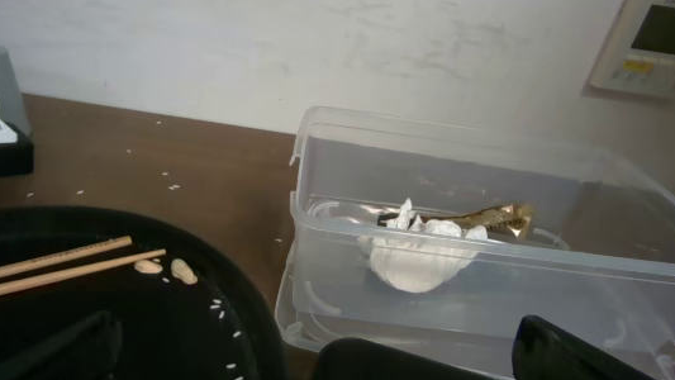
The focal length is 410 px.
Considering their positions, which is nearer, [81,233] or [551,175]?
[81,233]

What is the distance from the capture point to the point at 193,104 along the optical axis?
0.610 m

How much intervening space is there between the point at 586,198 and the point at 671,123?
0.269 meters

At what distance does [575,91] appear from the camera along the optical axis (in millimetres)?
580

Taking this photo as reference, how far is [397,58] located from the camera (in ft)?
1.870

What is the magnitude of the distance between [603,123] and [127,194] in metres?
0.635

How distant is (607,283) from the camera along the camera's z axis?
29.2 cm

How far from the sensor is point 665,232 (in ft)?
1.158

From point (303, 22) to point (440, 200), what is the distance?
0.299 meters

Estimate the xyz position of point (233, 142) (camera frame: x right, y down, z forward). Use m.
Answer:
(-0.146, -0.067, 0.570)

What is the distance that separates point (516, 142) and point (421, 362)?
0.876ft

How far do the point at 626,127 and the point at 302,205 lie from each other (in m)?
0.546

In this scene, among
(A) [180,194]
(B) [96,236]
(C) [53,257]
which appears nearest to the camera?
(C) [53,257]

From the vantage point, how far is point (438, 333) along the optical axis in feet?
1.070

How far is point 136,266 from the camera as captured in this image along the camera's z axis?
1.066 ft

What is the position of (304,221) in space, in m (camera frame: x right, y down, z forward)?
(-0.021, 0.020, 0.260)

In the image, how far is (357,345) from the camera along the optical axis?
0.843 feet

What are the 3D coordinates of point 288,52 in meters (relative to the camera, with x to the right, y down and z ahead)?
(-0.070, -0.192, 0.568)

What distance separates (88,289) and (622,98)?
67.4 centimetres

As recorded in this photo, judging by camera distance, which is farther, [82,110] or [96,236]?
[82,110]

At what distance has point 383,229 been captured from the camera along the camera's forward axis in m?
0.264

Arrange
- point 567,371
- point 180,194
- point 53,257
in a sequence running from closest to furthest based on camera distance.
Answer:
point 567,371 < point 53,257 < point 180,194

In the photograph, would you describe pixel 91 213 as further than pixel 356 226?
Yes
